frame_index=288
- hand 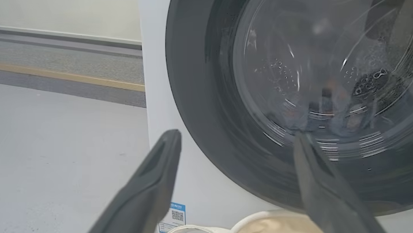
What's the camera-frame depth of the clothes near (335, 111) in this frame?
455 mm.
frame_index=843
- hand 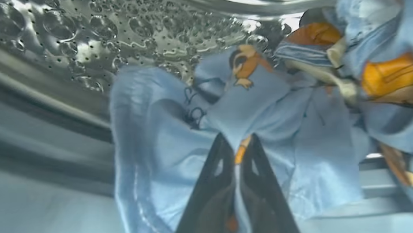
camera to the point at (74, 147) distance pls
154 mm.
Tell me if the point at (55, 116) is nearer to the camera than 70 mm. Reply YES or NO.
NO.
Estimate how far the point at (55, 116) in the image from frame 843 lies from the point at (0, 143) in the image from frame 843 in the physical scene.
29 mm.
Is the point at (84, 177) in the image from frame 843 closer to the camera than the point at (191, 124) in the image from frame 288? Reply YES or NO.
YES.
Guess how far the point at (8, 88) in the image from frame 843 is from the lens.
141 mm.
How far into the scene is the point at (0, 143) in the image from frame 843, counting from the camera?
129 mm.
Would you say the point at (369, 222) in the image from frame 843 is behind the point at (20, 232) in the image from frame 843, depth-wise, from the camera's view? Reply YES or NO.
YES.
